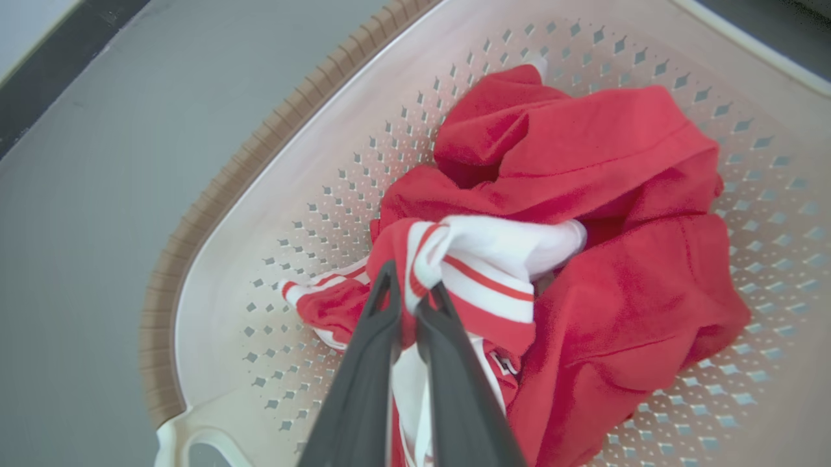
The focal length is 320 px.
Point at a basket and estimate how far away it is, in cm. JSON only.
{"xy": [237, 365], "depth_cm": 16.5}
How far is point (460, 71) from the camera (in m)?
0.204
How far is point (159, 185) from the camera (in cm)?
35.1
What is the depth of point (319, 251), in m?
0.230
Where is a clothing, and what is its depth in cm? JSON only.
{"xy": [598, 159], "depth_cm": 13.5}
